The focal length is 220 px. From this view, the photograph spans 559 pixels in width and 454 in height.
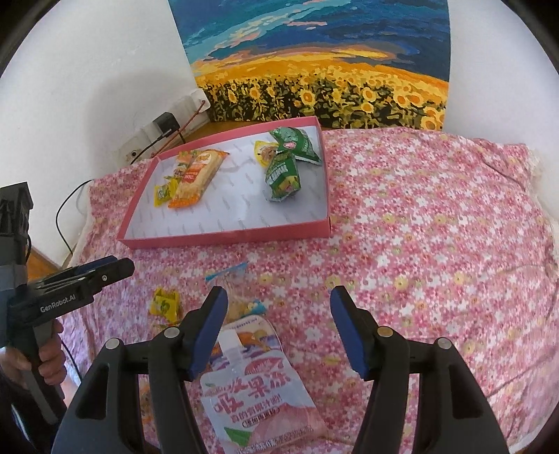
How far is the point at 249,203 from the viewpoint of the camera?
0.246 m

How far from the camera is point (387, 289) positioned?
16.1cm

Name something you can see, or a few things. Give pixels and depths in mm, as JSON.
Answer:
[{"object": "floral cloth", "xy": [419, 244], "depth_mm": 174}, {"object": "pink jelly pouch", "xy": [258, 394], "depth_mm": 112}]

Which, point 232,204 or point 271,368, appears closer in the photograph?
point 271,368

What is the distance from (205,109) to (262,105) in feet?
0.450

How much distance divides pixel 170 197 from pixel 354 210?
24.8cm

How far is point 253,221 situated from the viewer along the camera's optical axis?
231 millimetres

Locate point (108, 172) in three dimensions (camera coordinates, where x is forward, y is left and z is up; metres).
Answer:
(0.364, 0.395, 0.142)

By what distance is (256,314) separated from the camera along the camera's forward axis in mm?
172

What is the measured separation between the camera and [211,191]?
272 mm

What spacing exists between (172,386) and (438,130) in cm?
36.8

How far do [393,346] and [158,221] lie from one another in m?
0.309

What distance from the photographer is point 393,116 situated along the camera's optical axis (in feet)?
0.821

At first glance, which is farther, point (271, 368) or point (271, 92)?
point (271, 92)

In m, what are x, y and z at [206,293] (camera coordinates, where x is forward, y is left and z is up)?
(0.198, 0.073, -0.059)

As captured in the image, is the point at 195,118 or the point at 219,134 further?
the point at 195,118

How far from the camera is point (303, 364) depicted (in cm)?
14.5

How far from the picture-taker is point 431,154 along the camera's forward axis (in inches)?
8.82
